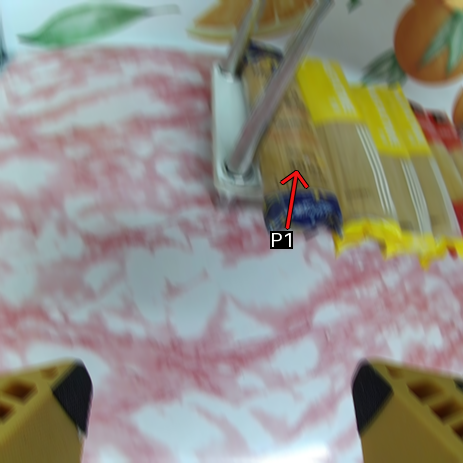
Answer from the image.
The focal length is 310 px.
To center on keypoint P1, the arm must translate right.
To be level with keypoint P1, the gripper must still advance 0.186 m.
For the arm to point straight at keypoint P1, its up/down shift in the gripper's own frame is 0.014 m up.
